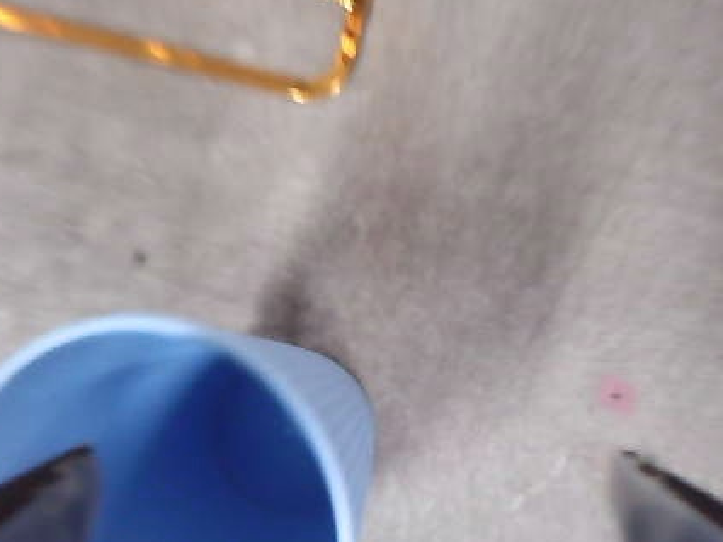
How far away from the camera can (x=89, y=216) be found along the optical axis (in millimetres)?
257

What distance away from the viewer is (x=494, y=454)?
23.4 cm

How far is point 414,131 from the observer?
9.51 inches

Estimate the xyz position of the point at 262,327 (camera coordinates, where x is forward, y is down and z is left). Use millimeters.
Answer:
(246, 18, 32)

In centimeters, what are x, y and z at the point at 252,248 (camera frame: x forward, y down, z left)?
(24.8, -0.7, 3.5)

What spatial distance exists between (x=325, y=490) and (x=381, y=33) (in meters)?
0.145

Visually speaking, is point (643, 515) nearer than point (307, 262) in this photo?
Yes

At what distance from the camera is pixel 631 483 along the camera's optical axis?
0.407ft

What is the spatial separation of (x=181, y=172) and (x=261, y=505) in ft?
0.364

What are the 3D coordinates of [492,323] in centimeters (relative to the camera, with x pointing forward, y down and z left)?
(23.5, 1.6, -4.0)

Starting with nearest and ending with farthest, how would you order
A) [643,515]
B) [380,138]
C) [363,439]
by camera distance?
[643,515] < [363,439] < [380,138]

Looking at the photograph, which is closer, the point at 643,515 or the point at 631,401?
the point at 643,515

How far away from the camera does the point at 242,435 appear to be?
0.244m

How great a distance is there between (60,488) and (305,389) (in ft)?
0.241

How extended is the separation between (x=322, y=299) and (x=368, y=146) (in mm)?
50

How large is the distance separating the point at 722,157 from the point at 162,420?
0.179 metres

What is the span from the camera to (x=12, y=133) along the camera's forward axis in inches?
10.37

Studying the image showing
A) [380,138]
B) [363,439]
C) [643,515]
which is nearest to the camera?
[643,515]

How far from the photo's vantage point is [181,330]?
167 mm

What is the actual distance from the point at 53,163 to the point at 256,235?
74 mm

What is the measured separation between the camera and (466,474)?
0.770 ft

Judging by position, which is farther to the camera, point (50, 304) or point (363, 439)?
point (50, 304)

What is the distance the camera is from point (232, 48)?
0.824 feet
